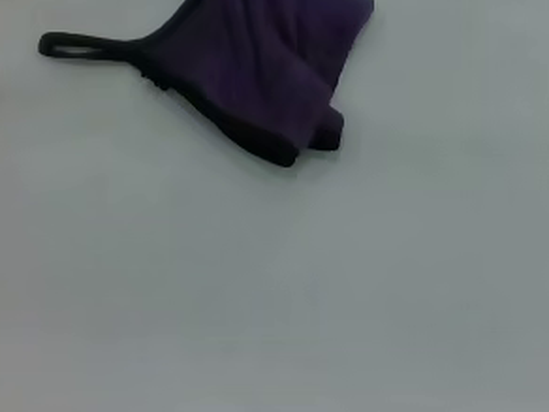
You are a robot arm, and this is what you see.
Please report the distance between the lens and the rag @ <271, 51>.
55.8 cm.
